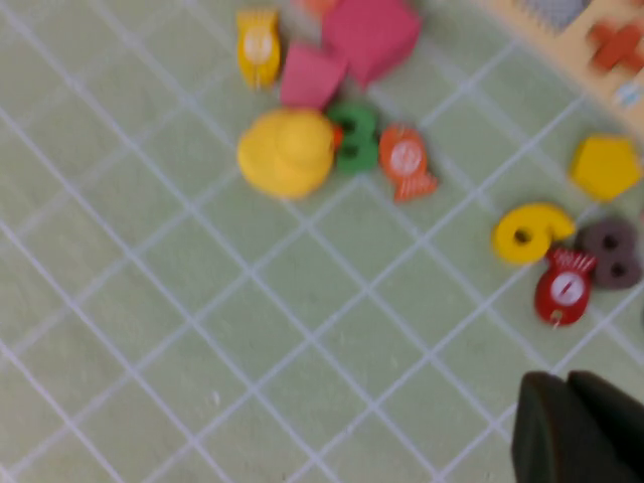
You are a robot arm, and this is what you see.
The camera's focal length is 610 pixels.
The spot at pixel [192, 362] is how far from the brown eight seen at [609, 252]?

228mm

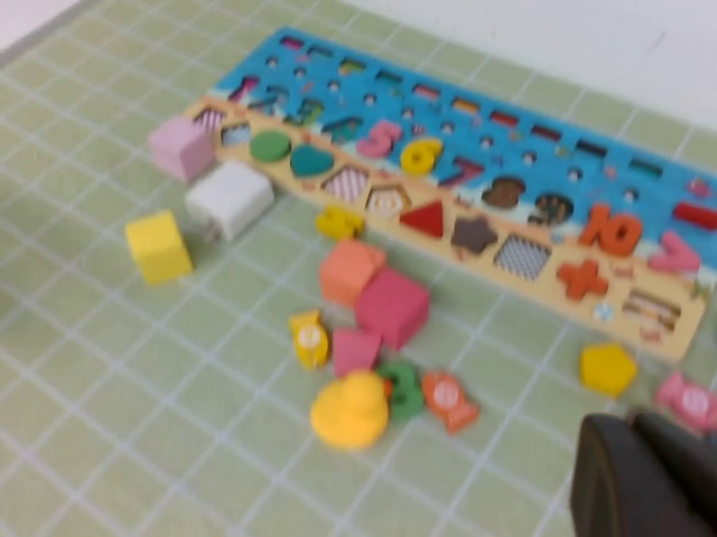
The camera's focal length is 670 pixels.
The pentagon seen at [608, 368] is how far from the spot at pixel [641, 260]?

96mm

